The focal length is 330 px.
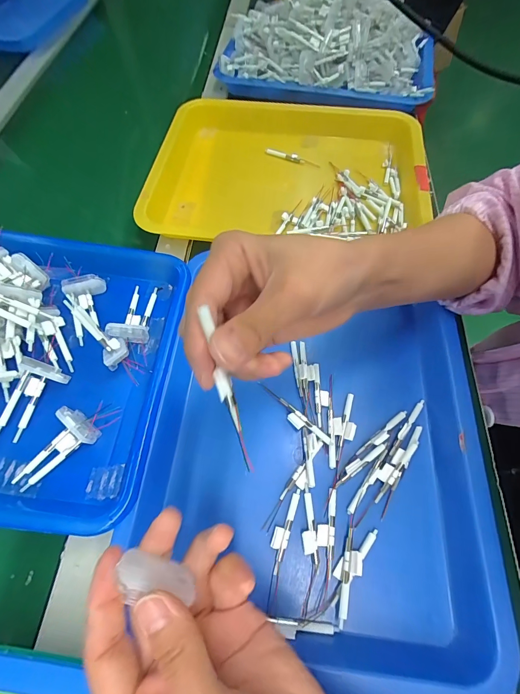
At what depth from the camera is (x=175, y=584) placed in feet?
0.50

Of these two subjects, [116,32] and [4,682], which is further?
[116,32]

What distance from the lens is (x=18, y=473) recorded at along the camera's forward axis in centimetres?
25.4

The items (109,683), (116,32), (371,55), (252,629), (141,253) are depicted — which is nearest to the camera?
(109,683)

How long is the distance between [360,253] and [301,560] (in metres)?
0.22

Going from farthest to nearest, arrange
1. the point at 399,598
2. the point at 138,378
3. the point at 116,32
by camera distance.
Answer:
the point at 116,32 > the point at 138,378 > the point at 399,598

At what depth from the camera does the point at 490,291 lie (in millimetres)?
263

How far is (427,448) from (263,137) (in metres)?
0.46

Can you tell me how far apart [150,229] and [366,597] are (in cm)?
38.7

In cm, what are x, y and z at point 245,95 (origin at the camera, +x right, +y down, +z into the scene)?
(-2.3, -39.8, 52.1)

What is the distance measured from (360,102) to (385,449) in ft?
1.56

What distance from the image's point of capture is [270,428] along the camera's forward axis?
0.29m

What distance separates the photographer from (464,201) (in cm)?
27.7

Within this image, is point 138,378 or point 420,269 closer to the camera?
point 420,269

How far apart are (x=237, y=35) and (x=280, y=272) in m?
0.59

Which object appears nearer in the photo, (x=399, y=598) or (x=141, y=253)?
(x=399, y=598)

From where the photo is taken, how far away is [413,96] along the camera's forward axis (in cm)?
46.5

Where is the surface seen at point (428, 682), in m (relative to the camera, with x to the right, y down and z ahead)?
(0.099, 0.198, 0.194)

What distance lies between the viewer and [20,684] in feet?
0.60

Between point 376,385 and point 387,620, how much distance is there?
0.572ft

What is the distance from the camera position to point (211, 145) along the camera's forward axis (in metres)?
0.48

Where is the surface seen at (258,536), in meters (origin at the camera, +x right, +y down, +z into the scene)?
(-0.001, 0.143, 0.250)

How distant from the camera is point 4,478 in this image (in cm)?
25.3
